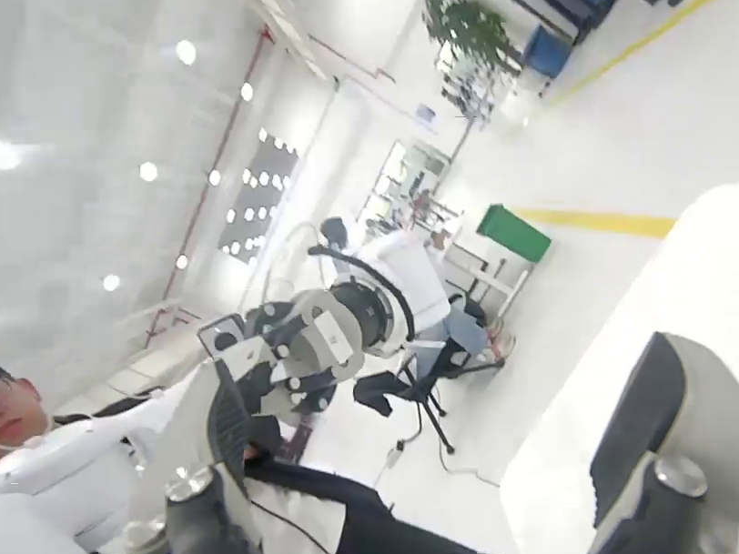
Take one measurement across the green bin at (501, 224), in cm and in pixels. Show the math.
Real size ≈ 50.6 cm
Opposite edges: (484, 216), (545, 251)
Size in pixels = sqrt((545 - 484)^2 + (251 - 216)^2) = 70 px
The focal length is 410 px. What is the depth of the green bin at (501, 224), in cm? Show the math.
Depth = focal length * real size / size in pixels = 410 * 50.6 / 70 = 296.4 cm
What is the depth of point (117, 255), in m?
6.910
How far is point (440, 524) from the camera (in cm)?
248.2
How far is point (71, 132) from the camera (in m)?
5.426
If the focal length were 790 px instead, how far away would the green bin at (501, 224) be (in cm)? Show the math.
Depth = focal length * real size / size in pixels = 790 * 50.6 / 70 = 571.1 cm
